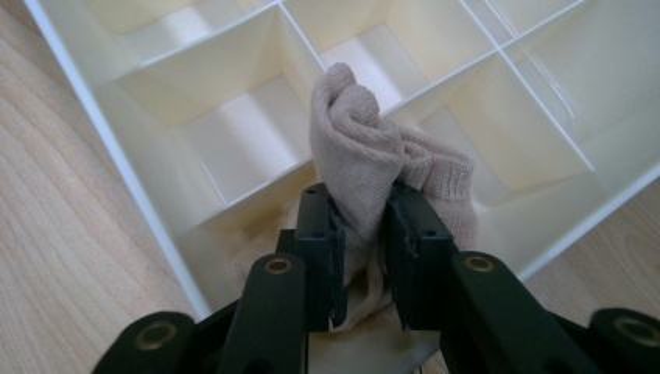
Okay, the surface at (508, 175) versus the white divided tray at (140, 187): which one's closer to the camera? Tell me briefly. The white divided tray at (140, 187), it seems.
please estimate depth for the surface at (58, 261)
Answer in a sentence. Its depth is about 14.6 centimeters.
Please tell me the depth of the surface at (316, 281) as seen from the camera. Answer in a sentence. I'd estimate 6.9 centimeters.
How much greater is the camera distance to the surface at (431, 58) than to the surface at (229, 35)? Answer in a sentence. It's 4.0 centimeters deeper.
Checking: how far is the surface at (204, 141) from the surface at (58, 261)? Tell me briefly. About 8.1 centimeters apart.
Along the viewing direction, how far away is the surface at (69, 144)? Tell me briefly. Close to 15.7 centimeters.
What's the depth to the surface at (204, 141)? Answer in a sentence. Its depth is about 15.9 centimeters.
